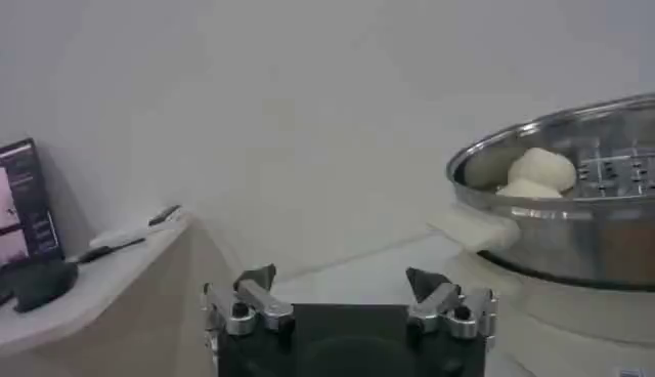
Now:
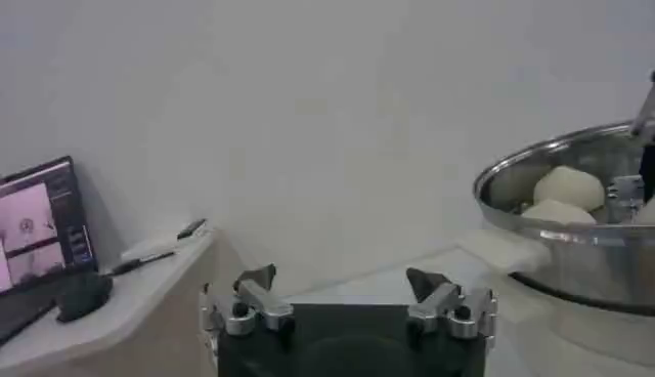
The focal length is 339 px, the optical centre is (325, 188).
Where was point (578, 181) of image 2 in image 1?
[551, 163]
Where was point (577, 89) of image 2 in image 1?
[553, 75]
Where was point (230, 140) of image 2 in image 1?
[204, 123]
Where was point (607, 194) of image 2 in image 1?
[578, 175]
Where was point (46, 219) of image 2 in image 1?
[7, 205]
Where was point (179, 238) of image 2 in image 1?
[151, 224]
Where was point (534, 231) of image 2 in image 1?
[506, 208]
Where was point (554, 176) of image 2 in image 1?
[527, 158]
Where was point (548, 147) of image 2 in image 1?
[523, 129]
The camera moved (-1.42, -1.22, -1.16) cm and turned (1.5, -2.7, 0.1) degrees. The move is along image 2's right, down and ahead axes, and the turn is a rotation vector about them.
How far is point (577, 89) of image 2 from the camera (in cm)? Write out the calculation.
Match in image 1: (553, 75)
Lens distortion: small
With the camera's turn undone = (553, 75) rotated by (-1.5, 2.7, -0.1) degrees = (575, 81)
Shift in y = 81 - 89 = -8 px, too small to triangulate
Depth ≈ 61.1 cm
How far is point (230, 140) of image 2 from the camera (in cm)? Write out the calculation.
Match in image 1: (204, 123)
Lens distortion: small
With the camera's turn undone = (204, 123) rotated by (-1.5, 2.7, -0.1) degrees = (222, 133)
Shift in x = 222 - 230 = -8 px, too small to triangulate
Depth ≈ 71.1 cm
